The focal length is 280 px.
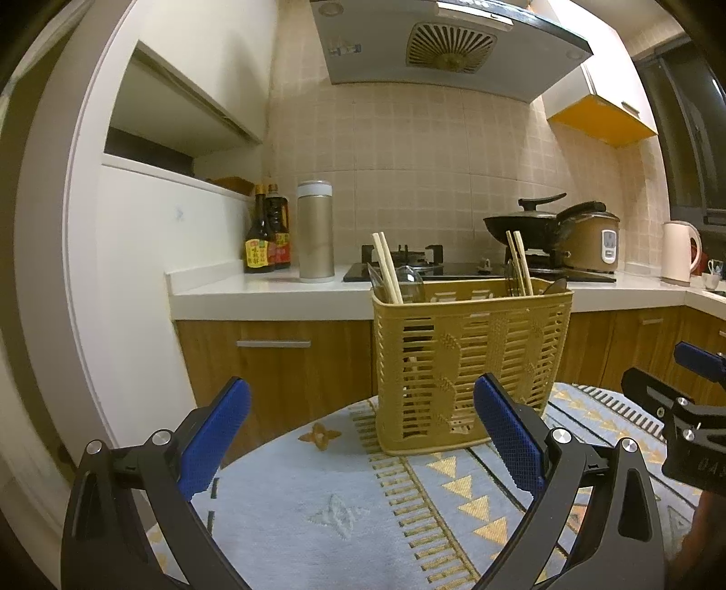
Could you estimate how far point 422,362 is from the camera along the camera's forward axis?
20.5cm

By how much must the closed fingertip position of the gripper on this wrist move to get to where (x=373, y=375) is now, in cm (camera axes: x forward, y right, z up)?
(36.2, 1.8, -9.9)

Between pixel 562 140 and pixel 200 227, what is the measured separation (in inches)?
58.01

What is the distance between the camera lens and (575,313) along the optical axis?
1.508 feet

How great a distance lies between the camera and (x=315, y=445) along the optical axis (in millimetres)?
243

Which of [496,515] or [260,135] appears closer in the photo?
[496,515]

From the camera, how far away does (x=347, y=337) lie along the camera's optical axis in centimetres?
47.3

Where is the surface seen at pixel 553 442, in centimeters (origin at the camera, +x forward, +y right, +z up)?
(5.8, 5.4, -4.0)

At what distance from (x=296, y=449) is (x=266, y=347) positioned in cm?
27.4

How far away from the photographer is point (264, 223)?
0.777 m

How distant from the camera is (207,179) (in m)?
0.832

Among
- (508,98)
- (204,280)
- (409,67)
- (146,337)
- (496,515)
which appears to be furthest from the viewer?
(508,98)

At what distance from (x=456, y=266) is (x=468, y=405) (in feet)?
2.033

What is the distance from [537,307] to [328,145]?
99.6 centimetres

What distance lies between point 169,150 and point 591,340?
1.448m

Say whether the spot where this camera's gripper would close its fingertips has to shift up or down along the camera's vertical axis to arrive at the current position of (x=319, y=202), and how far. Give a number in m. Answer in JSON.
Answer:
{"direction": "up", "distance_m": 0.227}

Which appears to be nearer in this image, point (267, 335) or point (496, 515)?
point (496, 515)

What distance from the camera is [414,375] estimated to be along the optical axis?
20.8 cm

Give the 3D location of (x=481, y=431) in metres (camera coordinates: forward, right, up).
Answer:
(0.228, 0.113, -0.124)

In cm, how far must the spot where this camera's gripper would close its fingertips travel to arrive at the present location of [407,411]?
11.2

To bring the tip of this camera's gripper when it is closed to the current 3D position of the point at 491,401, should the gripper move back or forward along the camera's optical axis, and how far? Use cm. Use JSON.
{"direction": "back", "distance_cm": 4.1}

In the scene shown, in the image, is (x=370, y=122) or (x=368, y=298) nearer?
(x=368, y=298)

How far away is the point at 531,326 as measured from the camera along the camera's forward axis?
20.3 cm

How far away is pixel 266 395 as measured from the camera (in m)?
0.504

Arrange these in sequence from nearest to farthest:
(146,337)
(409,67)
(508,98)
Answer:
1. (146,337)
2. (409,67)
3. (508,98)

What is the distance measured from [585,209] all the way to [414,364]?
0.581m

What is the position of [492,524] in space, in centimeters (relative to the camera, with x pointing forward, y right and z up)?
(13.8, 9.4, -16.4)
